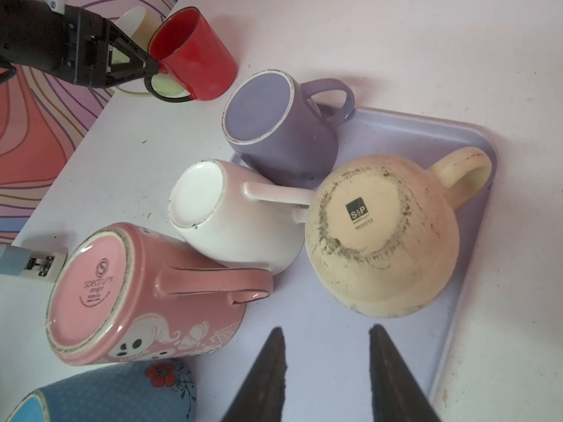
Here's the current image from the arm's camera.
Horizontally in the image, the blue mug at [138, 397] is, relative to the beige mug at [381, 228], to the left.
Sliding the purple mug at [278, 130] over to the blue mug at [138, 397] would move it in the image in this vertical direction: down.
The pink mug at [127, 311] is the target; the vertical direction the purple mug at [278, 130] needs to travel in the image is down.
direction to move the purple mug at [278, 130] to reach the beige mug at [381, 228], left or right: right
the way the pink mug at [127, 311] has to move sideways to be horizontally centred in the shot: right.
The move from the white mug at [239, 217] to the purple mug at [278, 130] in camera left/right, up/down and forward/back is 24 millimetres right, 62 millimetres up and 21 millimetres forward.
